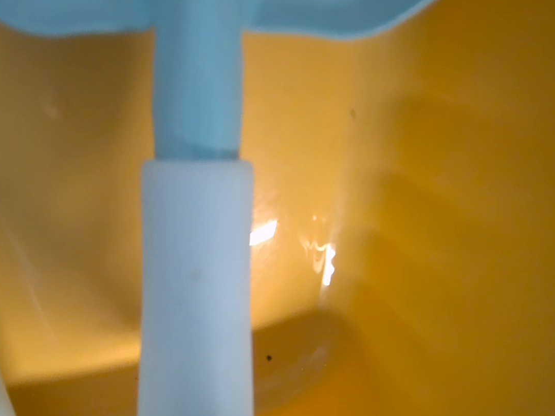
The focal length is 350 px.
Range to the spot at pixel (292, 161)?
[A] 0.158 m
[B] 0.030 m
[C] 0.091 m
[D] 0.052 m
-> C
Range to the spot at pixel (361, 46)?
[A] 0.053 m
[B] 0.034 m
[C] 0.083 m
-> C
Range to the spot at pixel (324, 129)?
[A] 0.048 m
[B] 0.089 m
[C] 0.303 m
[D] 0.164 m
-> B
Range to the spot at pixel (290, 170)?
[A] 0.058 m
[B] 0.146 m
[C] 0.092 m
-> C
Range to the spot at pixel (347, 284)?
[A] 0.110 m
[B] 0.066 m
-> A
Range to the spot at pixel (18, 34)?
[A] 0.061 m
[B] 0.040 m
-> A
